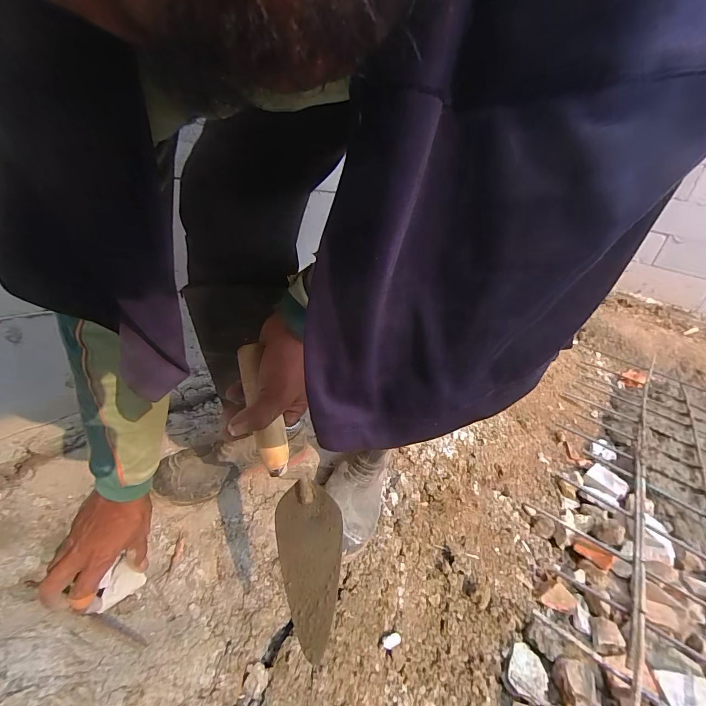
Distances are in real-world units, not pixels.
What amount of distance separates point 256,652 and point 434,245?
0.538 m

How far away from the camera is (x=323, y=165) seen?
54.7cm

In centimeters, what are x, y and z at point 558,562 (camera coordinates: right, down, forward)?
(49.7, 50.7, 85.7)

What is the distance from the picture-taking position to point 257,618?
18.37 inches

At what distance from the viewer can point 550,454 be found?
3.884 ft

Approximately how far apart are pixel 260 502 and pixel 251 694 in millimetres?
248

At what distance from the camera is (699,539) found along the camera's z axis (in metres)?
0.943

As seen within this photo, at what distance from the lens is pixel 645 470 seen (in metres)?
1.075

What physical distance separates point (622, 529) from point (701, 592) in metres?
0.184

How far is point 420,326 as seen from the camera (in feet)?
0.584

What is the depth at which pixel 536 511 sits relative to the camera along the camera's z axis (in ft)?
3.140

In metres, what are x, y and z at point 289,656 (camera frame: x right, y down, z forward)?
(-0.080, 0.381, 0.444)

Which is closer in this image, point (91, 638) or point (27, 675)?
point (27, 675)

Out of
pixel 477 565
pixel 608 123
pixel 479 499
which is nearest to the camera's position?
pixel 608 123

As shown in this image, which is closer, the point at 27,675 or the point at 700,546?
the point at 27,675

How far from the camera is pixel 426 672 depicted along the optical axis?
602 mm

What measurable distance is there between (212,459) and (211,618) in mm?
232

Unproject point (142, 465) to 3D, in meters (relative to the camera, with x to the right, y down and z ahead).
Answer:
(-0.274, 0.146, 0.461)

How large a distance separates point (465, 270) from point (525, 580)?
0.891m

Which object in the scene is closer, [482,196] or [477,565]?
[482,196]

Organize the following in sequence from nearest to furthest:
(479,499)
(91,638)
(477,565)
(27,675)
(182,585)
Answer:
1. (27,675)
2. (91,638)
3. (182,585)
4. (477,565)
5. (479,499)

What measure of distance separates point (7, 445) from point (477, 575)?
2.922 feet

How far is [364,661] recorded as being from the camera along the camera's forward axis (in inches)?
22.07
